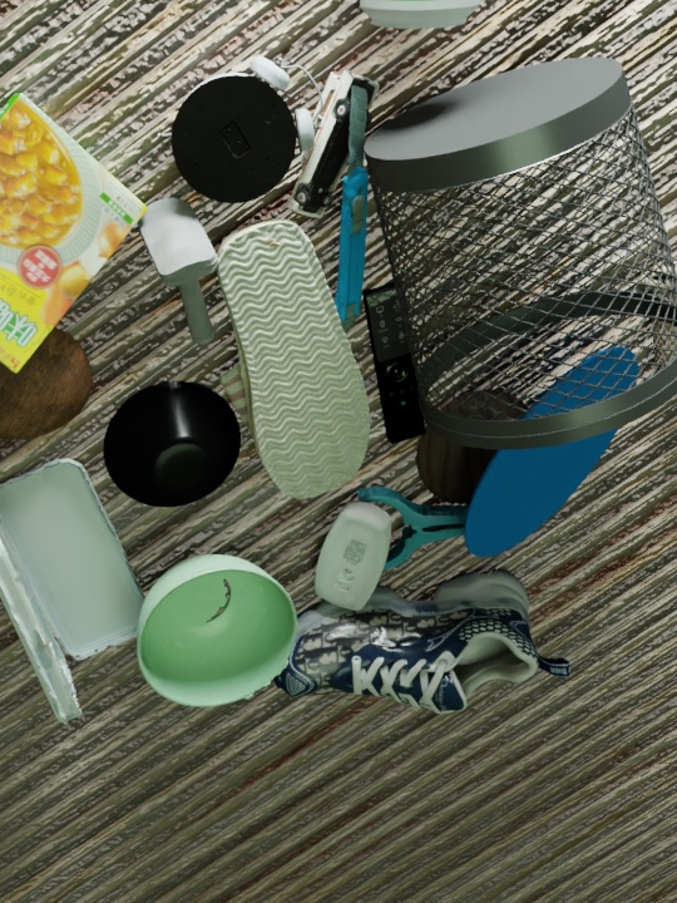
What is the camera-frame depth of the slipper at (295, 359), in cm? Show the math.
Edge pixels: (266, 221), (326, 494)
Actual span parallel to the image plane: about 23.6 cm
Apparent span = sqrt((326 - 266)^2 + (494 - 221)^2) = 280 px
Focal length: about 1150 px
Depth = focal length * actual span / apparent span = 1150 * 23.6 / 280 = 96.9 cm
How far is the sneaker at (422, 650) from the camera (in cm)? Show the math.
Edge pixels: (275, 682), (531, 635)
Actual span parallel to the image plane: about 24.9 cm
Apparent span = sqrt((531 - 275)^2 + (682 - 635)^2) = 260 px
Depth = focal length * actual span / apparent span = 1150 * 24.9 / 260 = 110.1 cm
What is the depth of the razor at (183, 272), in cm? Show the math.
Edge pixels: (147, 205), (214, 334)
Actual span parallel to the image plane: about 11.6 cm
Apparent span = sqrt((214 - 147)^2 + (334 - 205)^2) = 145 px
Depth = focal length * actual span / apparent span = 1150 * 11.6 / 145 = 92.0 cm
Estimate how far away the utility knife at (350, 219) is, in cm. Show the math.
Edge pixels: (361, 85), (347, 326)
Actual span parallel to the image plane: about 19.5 cm
Apparent span = sqrt((361 - 347)^2 + (326 - 85)^2) = 241 px
Depth = focal length * actual span / apparent span = 1150 * 19.5 / 241 = 93.0 cm
